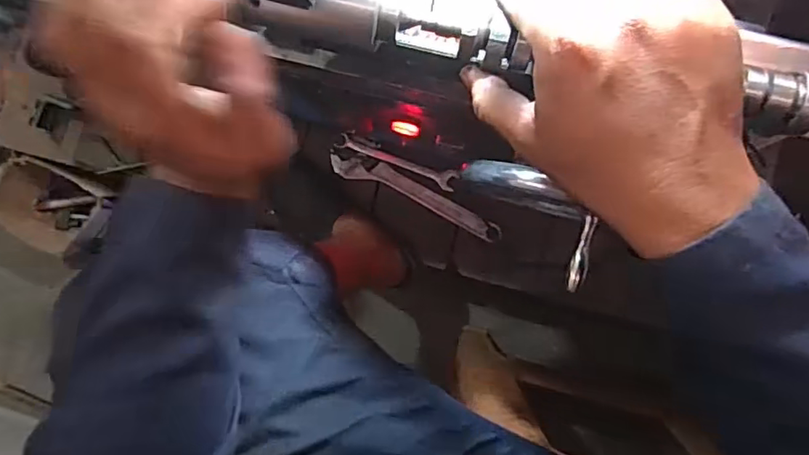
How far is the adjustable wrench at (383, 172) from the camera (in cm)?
87.7
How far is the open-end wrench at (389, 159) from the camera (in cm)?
87.6
